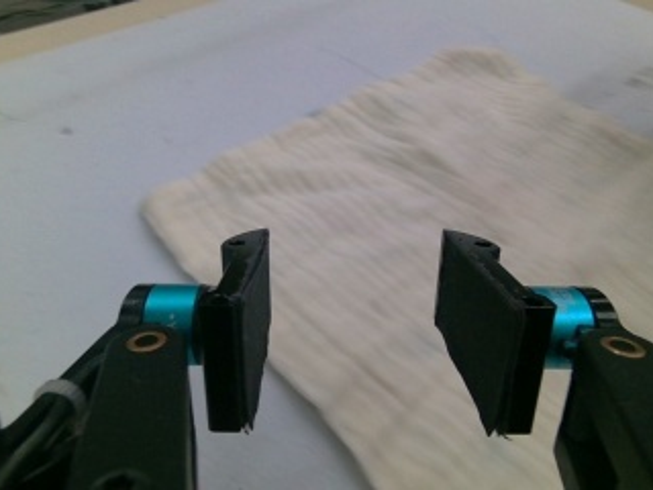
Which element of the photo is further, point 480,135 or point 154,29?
point 154,29

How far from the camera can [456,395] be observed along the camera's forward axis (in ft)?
0.563

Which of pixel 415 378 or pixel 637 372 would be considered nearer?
pixel 637 372

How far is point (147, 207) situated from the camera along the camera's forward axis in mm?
215

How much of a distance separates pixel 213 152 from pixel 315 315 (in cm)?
11.8

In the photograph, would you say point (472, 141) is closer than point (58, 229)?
No

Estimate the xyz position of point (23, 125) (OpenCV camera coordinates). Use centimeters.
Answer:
(-17.3, -6.8, 24.3)

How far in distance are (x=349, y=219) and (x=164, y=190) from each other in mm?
96

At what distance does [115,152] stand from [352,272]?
0.146 metres

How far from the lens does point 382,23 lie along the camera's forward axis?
14.97 inches

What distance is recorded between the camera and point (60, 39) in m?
0.306

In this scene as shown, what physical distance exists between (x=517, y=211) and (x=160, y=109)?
21.9cm

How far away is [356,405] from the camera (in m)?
0.164

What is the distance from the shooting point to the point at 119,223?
0.676 ft

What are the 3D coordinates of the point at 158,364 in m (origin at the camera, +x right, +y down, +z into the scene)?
(-0.025, 0.018, 0.064)

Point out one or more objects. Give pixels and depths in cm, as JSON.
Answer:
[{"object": "cloth", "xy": [490, 205], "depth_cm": 24.8}]

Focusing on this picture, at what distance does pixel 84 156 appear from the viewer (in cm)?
23.3

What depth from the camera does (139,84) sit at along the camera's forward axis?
28.2 centimetres
